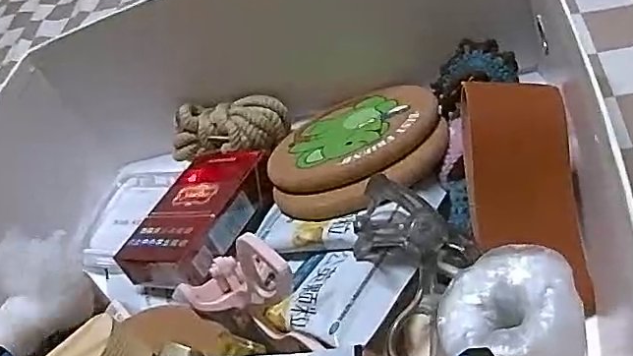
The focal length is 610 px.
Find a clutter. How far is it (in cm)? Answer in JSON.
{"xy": [257, 121], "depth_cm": 34.5}
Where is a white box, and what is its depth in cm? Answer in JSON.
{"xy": [355, 10], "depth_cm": 30.7}
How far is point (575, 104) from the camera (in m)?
0.200
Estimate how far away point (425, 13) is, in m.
0.296
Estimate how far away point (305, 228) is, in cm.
27.9
